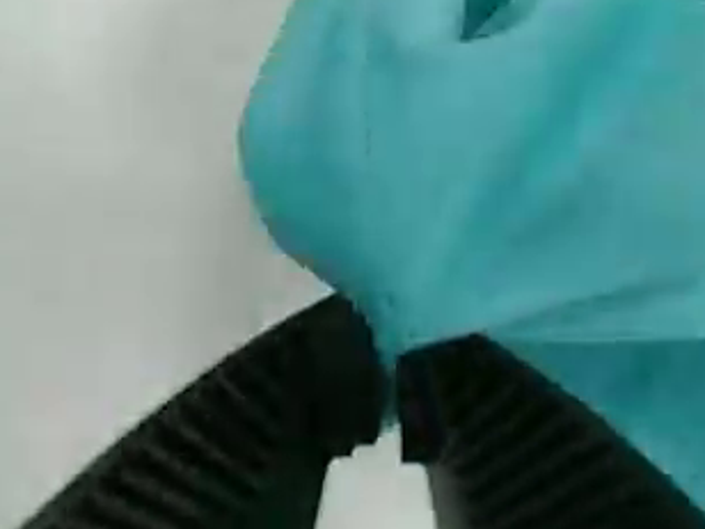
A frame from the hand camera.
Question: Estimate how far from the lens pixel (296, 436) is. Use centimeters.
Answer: 10.9

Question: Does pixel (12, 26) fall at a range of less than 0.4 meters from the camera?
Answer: yes

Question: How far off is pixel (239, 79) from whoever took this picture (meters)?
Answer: 0.182

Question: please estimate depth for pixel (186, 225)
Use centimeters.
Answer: 18.6

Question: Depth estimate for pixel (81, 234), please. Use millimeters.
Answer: 192

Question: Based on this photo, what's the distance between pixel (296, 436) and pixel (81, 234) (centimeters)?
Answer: 9.6

